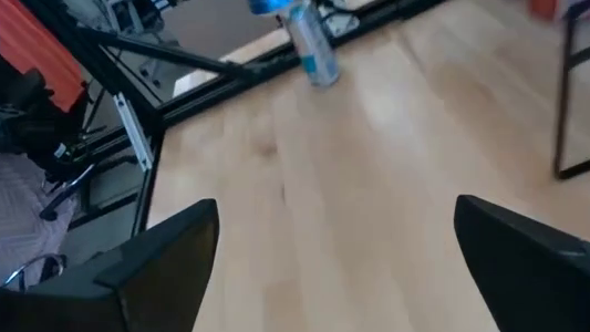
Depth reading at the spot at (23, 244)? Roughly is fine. 77 in.
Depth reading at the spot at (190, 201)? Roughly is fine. 22 in.
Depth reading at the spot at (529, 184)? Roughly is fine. 14 in.
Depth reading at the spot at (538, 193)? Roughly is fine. 13 in.
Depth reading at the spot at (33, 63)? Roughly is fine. 96 in.
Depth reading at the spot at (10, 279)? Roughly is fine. 67 in.
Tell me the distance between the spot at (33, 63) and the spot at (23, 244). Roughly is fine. 49 in.
